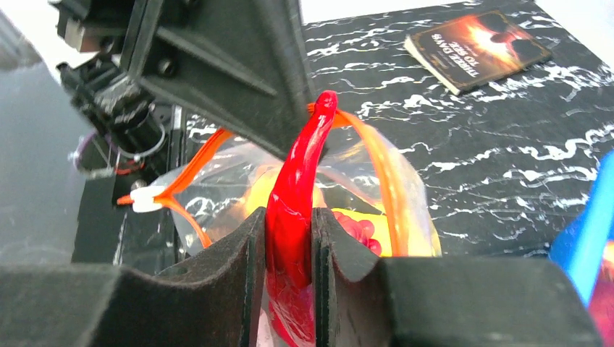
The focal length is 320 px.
<question>How far does the camera sit from the spot at (112, 50)?</question>
<answer>117 mm</answer>
<question>which one is more distant the spot at (503, 64) or the spot at (448, 155)</question>
<answer>the spot at (503, 64)</answer>
<question>Need to know the nearer one: the spot at (86, 311) or the spot at (192, 189).</question>
<answer>the spot at (86, 311)</answer>
<question>Compute the depth of the spot at (447, 199) in camera coordinates.</question>
<answer>389 mm</answer>
<question>Estimate the distance that separates the spot at (503, 64) and the spot at (86, 311).</question>
<answer>630 mm</answer>
<question>From where this photo was taken, how far away is the spot at (568, 48)?</question>
<answer>550 mm</answer>
<question>Distance of the spot at (112, 50) relative to the spot at (568, 48)?</question>
<answer>712 mm</answer>
